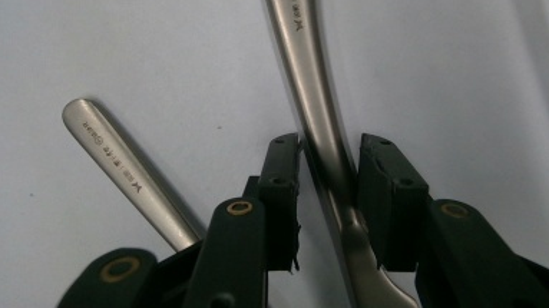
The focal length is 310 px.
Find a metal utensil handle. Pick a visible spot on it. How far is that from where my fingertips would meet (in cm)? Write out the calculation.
Where the fingertips would meet: at (322, 154), depth: about 11.2 cm
Metal utensil handle: at (96, 135), depth: about 10.7 cm
Forward = object depth - fingertip depth = 10.7 - 11.2 = -0.5 cm
Right of the fingertips: about -7.8 cm
Down from the fingertips: about -0.7 cm
Distance = sqrt(forward^2 + right^2 + down^2) = sqrt((-0.5)^2 + (-7.8)^2 + (-0.7)^2) = 7.8 cm
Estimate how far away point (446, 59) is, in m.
0.11
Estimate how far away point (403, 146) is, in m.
0.11
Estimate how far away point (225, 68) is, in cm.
9.2
